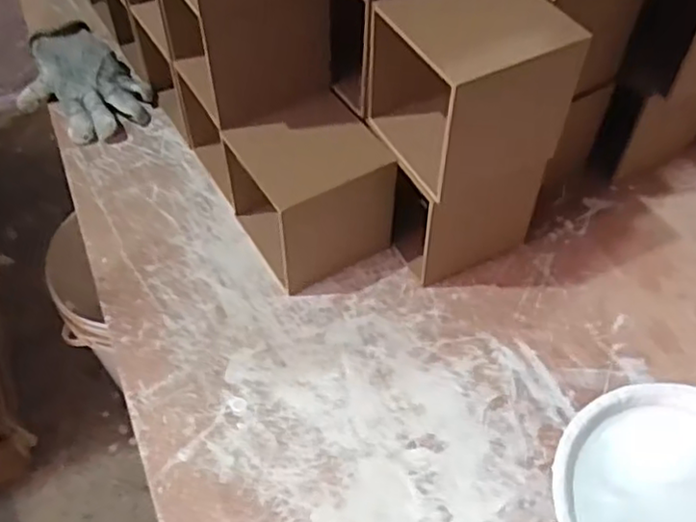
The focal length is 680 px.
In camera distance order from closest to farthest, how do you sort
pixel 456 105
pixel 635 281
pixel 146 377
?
pixel 456 105
pixel 146 377
pixel 635 281

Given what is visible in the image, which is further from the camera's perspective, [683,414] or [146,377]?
[146,377]

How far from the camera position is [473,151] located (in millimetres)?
488

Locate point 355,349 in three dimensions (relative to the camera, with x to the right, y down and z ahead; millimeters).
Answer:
(6, 73, 566)

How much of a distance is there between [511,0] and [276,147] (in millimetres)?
212

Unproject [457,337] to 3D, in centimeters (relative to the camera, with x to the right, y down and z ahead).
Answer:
(9.2, 6.4, 57.4)

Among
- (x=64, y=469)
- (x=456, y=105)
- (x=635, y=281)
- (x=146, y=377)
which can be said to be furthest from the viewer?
(x=64, y=469)

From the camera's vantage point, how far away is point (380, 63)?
53.2 centimetres

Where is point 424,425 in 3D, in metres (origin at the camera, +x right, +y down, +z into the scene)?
(0.058, 0.126, 0.524)

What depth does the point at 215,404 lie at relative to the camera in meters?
0.534

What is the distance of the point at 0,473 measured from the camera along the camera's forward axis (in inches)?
45.00

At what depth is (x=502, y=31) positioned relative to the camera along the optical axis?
1.535 ft

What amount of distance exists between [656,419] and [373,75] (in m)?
0.327

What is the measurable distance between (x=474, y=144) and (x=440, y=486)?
0.246 m

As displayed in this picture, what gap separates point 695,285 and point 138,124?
58.1 centimetres

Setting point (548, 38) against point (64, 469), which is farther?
point (64, 469)

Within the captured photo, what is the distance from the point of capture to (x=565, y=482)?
0.446 metres

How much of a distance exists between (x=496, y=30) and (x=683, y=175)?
1.121ft

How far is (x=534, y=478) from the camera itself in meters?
0.501

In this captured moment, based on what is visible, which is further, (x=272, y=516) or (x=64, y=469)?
(x=64, y=469)

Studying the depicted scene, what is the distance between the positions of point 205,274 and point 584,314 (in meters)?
0.336

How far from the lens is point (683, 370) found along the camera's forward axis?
562 millimetres

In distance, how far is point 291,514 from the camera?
1.577 feet
